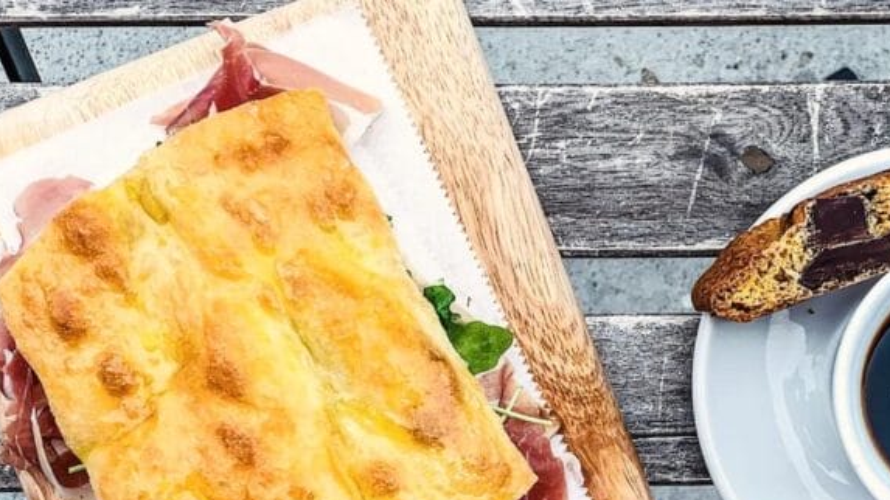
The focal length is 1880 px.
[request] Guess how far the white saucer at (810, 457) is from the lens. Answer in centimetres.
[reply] 59.9
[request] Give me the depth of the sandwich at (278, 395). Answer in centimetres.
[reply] 57.0
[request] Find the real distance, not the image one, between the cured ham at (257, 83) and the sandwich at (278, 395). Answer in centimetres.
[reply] 10.7
